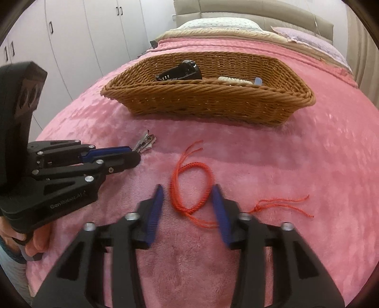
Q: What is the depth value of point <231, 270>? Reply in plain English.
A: The distance between the camera and point <231, 270> comes out to 7.6 centimetres.
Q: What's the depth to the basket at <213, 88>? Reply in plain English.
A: The basket at <213, 88> appears at a camera distance of 12.6 centimetres.
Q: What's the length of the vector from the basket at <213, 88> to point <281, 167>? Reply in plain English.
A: Measured point to point, the basket at <213, 88> and point <281, 167> are 10.3 centimetres apart.
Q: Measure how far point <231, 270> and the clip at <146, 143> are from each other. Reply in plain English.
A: A straight line from point <231, 270> to the clip at <146, 143> would be 15.3 centimetres long.
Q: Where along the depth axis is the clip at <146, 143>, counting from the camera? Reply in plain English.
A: The clip at <146, 143> appears at a camera distance of 16.5 centimetres.
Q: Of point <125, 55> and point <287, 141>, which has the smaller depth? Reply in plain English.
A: Between point <125, 55> and point <287, 141>, the one that comes first in depth is point <287, 141>.
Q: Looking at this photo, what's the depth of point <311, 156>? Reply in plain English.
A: Point <311, 156> appears at a camera distance of 12.8 centimetres.
